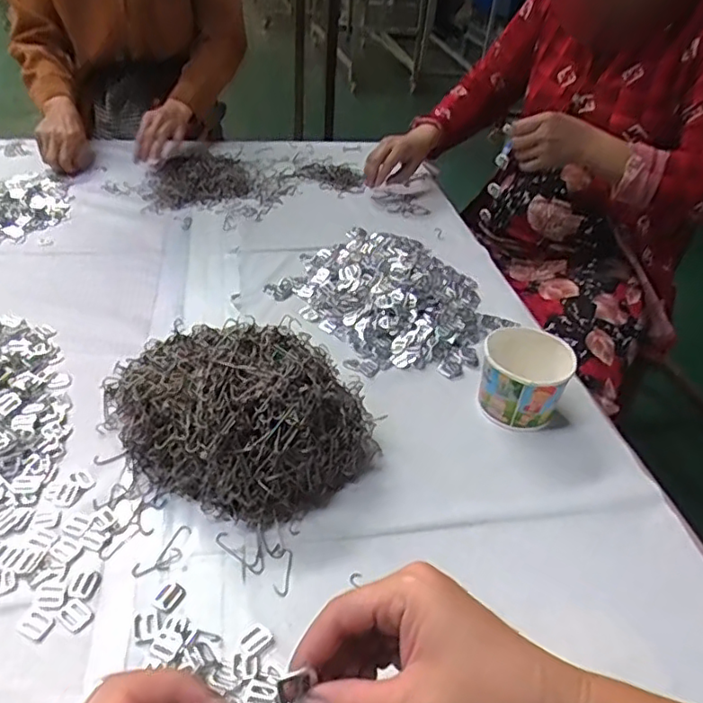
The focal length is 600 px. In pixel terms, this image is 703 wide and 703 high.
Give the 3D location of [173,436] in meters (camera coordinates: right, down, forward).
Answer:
(-0.154, 0.073, 0.519)

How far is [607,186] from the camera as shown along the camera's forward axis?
0.95m

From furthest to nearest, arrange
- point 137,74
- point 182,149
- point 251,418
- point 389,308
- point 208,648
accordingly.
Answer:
point 137,74 → point 182,149 → point 389,308 → point 251,418 → point 208,648

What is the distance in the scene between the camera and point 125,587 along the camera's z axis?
0.47m

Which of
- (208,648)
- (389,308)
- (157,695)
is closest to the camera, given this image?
(157,695)

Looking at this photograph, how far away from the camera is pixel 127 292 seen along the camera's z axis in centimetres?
78.6

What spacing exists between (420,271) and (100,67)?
2.704ft

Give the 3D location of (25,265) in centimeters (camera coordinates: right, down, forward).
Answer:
(-43.9, -11.6, 81.4)

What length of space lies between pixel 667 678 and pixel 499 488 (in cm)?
19.2

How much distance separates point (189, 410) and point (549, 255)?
0.76 metres

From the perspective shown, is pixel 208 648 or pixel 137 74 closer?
pixel 208 648

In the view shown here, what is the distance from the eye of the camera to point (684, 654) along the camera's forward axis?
0.46 meters

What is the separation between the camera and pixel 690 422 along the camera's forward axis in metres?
1.56

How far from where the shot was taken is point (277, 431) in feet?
1.65

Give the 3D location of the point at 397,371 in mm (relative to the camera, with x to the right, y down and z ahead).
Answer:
(53, 23, 693)

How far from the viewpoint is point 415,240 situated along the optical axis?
93.7 cm

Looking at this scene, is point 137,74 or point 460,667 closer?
point 460,667

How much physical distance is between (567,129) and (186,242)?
0.56 m

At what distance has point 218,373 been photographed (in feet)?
1.69

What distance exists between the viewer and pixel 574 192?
1002 mm

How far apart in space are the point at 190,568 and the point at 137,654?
0.239 feet

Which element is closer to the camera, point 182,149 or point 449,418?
point 449,418

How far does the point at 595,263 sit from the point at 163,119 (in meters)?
0.78
